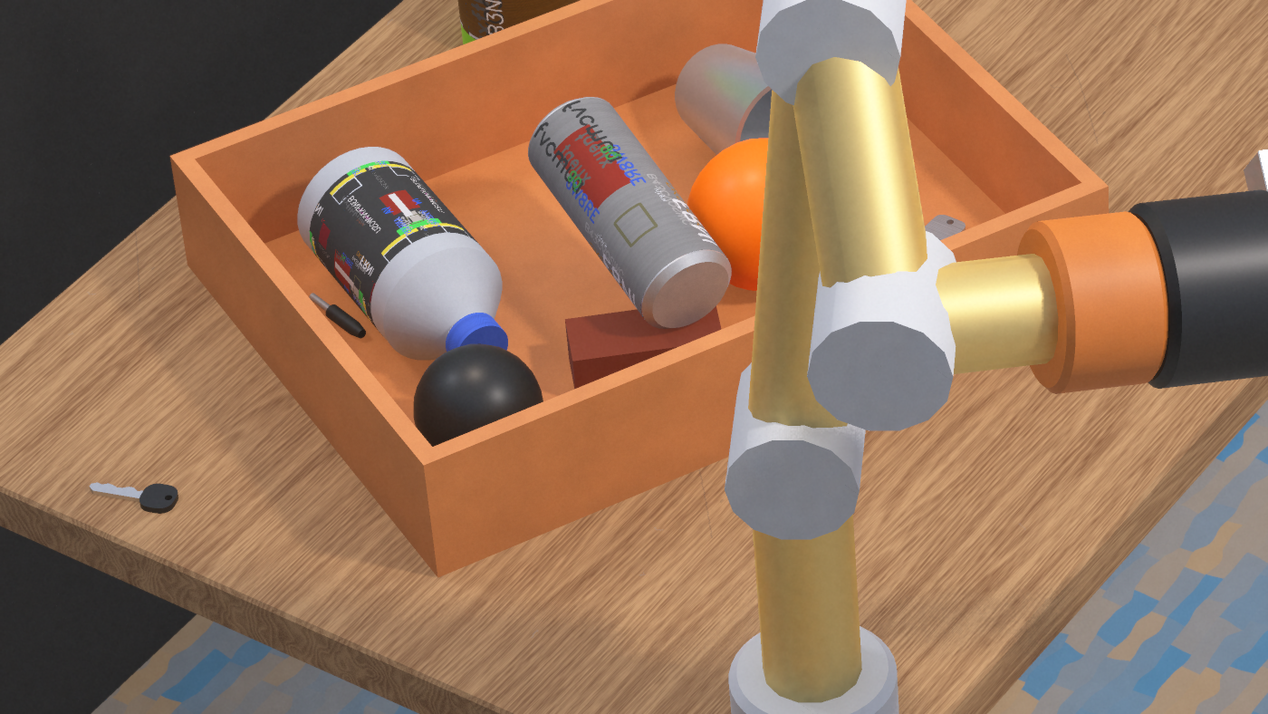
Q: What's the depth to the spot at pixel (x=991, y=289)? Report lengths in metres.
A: About 2.20 m from the camera.
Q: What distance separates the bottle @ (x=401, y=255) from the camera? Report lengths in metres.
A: The camera is 2.69 m from the bottle @ (x=401, y=255).
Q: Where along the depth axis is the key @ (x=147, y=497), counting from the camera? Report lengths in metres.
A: Maybe 2.66 m.
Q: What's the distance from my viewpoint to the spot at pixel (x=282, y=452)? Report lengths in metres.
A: 2.69 m.
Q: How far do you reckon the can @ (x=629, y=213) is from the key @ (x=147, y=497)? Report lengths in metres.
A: roughly 0.29 m
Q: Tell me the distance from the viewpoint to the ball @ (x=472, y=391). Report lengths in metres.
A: About 2.61 m from the camera.
